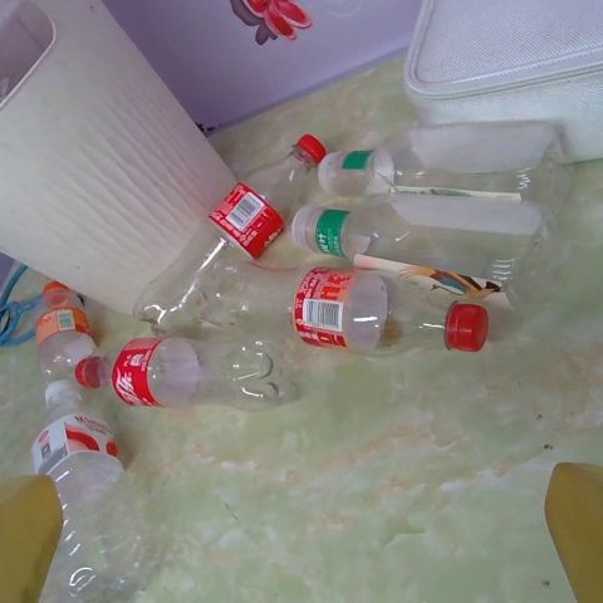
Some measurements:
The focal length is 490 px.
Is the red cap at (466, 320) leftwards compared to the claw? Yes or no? no
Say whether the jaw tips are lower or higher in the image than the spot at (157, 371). Lower.
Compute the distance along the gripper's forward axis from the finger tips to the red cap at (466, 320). 0.199 meters.
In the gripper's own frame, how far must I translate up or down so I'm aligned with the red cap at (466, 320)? Down: 0.064 meters.
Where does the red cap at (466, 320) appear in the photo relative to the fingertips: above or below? Above.
